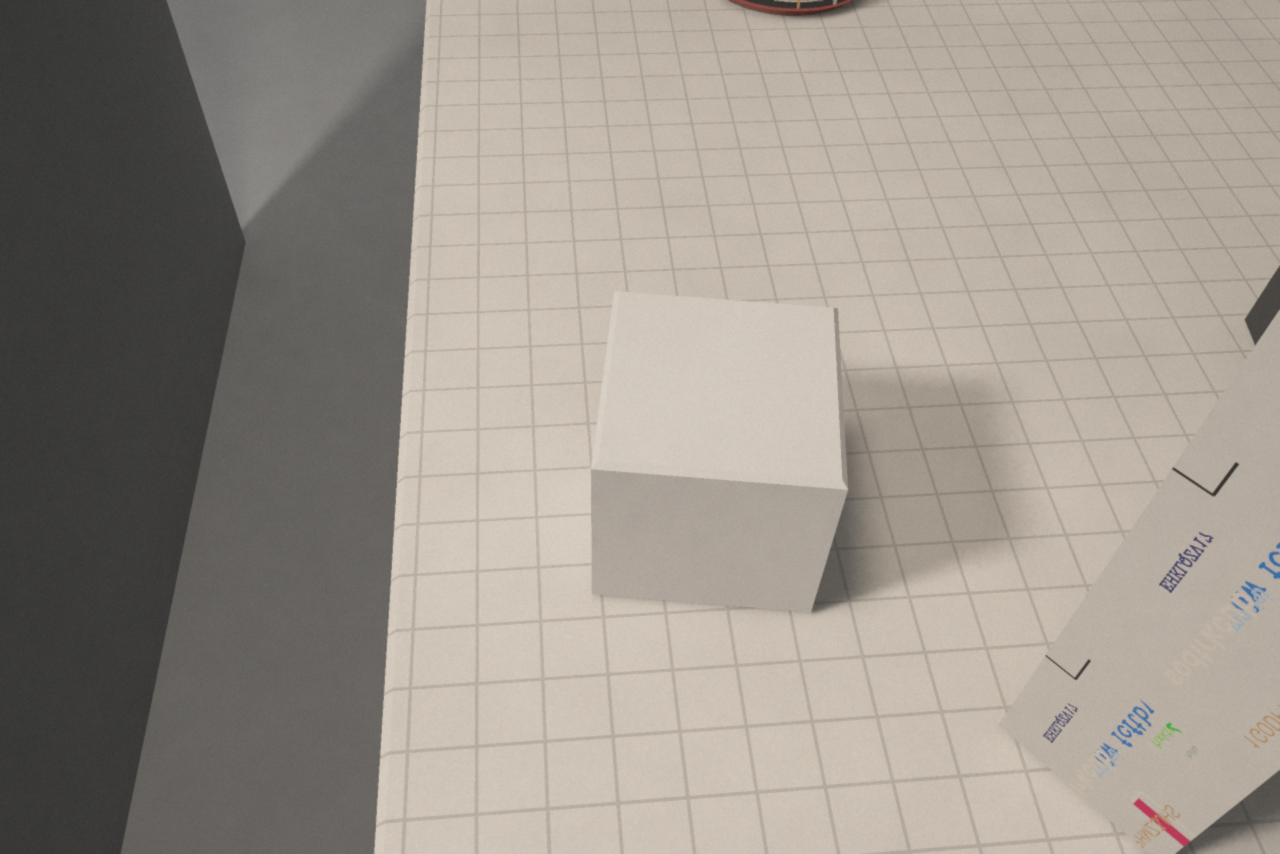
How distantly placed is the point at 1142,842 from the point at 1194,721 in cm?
4.0

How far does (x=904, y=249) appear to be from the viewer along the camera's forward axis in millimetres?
301

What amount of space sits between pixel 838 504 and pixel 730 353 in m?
0.04

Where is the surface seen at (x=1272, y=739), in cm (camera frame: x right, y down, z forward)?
(9.3, 4.6, 16.0)

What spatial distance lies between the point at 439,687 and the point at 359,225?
133.0cm

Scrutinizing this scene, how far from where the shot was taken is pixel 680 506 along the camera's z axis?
201mm

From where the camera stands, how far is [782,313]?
219mm

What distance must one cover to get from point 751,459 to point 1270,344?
0.09 metres

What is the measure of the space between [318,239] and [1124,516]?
4.382 ft

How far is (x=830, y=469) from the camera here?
0.19 metres

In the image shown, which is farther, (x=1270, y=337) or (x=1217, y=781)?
(x=1217, y=781)

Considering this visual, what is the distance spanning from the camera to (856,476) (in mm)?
251

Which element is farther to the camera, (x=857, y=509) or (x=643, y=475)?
(x=857, y=509)

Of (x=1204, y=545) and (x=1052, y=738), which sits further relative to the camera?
(x=1052, y=738)

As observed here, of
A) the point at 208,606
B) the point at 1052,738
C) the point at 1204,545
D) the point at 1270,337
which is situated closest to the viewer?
the point at 1270,337

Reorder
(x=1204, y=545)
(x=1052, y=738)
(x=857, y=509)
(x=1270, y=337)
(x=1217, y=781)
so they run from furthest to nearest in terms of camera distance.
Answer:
(x=857, y=509), (x=1052, y=738), (x=1217, y=781), (x=1204, y=545), (x=1270, y=337)

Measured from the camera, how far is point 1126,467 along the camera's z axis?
25.5 cm

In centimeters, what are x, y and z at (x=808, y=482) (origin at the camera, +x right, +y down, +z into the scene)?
(3.0, 1.0, 19.3)

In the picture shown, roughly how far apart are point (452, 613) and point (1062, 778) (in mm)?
123

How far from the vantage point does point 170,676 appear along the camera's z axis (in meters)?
1.04

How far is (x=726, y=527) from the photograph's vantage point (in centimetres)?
20.5

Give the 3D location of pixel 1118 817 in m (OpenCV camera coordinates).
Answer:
(0.087, 0.071, 0.199)

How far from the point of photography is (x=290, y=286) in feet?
4.54
